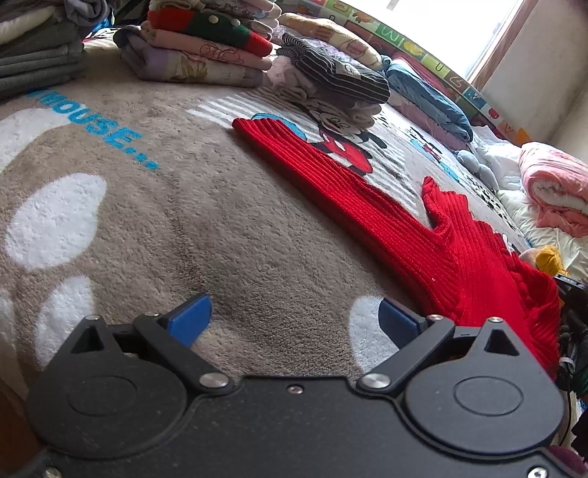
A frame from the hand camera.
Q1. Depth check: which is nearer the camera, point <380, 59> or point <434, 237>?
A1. point <434, 237>

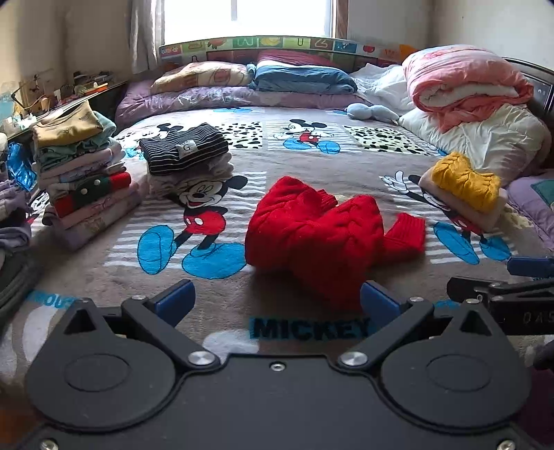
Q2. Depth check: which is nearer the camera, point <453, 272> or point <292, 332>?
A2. point <292, 332>

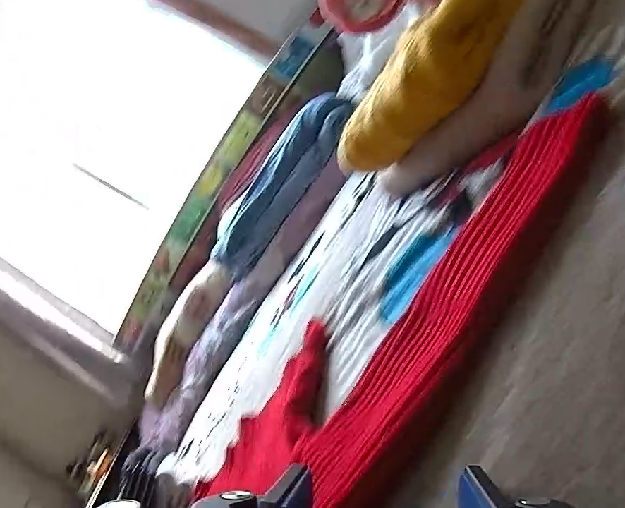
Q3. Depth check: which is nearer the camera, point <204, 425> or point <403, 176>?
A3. point <403, 176>

